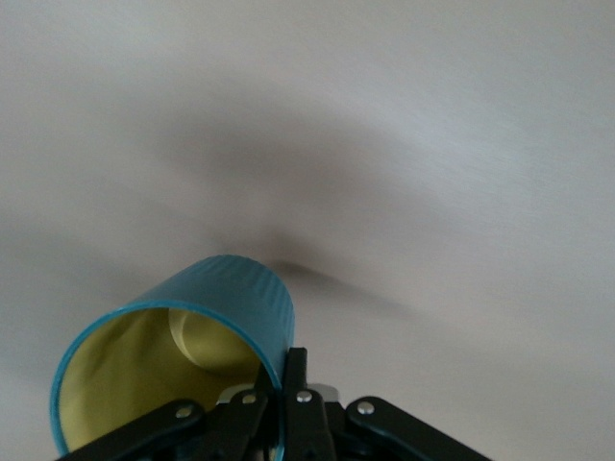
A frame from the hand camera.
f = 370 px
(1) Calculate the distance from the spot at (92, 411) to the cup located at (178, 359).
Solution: 5.7 centimetres
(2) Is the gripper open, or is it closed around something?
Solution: The gripper is closed on the wall of a cup-like object.
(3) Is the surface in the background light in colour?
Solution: Yes, it is.
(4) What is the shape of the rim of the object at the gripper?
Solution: Round, like a circle
